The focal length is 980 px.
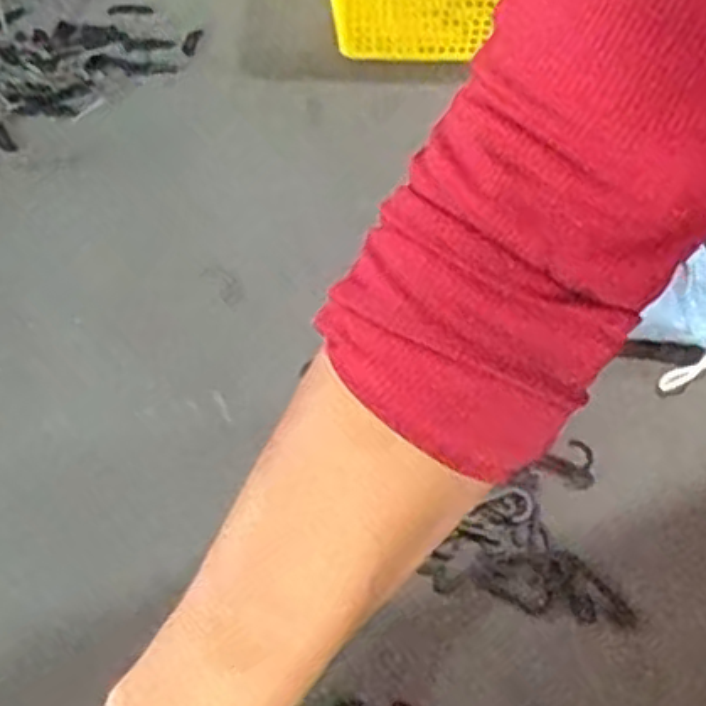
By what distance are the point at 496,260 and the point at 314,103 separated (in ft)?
1.579

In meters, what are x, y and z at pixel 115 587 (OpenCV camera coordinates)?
(-0.109, 0.108, 0.449)

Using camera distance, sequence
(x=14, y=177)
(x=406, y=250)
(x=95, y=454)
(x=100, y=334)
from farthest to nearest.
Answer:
(x=14, y=177), (x=100, y=334), (x=95, y=454), (x=406, y=250)

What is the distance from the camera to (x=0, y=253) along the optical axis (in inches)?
23.89

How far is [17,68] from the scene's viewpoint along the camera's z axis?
27.97 inches

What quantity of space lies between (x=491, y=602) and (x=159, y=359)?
0.742 ft

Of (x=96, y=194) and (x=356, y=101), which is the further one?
(x=356, y=101)

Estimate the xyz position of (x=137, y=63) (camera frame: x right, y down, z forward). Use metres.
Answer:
(-0.162, -0.218, 0.742)

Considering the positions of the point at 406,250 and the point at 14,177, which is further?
the point at 14,177

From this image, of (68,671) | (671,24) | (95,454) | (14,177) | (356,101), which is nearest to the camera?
(671,24)

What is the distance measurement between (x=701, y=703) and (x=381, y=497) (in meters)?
0.223

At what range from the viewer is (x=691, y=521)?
470mm

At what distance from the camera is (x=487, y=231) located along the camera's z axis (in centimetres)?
27.9

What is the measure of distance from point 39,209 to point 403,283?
1.392 feet

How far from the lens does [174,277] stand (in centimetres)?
59.5

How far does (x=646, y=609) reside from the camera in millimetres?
443

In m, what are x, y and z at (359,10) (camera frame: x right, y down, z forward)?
(0.005, -0.250, 0.722)

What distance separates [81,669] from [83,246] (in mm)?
285

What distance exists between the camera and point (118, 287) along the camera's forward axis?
0.592m

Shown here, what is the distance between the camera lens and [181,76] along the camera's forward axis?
737 mm

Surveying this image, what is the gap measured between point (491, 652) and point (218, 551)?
0.169m

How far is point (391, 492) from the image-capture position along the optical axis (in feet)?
0.932

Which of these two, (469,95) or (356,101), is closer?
(469,95)
